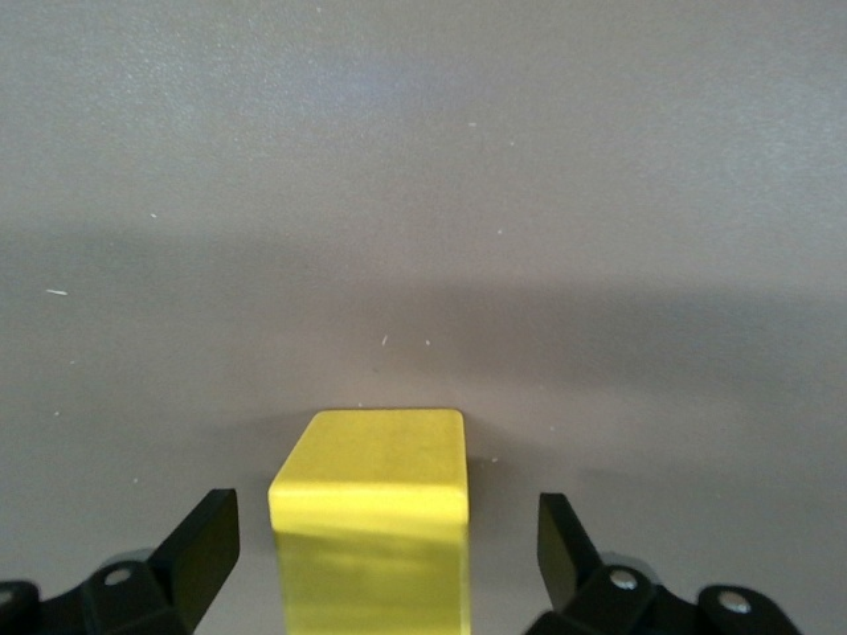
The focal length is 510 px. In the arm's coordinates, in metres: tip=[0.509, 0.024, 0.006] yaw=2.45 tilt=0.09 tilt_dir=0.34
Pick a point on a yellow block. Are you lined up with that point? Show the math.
Yellow block: pixel (368, 492)
Spot straight below the gripper: (392, 505)
Offset right in the image ≈ -0.003 m
Offset up in the image ≈ 0.024 m
Image right, in the arm's axes = (cos(yaw), sin(yaw)) = (cos(2.45), sin(2.45)) = (-0.770, 0.638)
Image up, in the arm's axes = (-sin(yaw), cos(yaw)) = (-0.638, -0.770)
Move = offset right × image right + offset up × image up = -0.003 × (-0.770, 0.638) + 0.024 × (-0.638, -0.770) = (-0.013, -0.020) m
New position = tip + move = (0.509, 0.024) + (-0.013, -0.020) = (0.496, 0.004) m
Length of the move = √((-0.013)² + (-0.020)²) = 0.024 m
Lined up (within 0.02 m)? 0.024 ≥ 0.02, so no
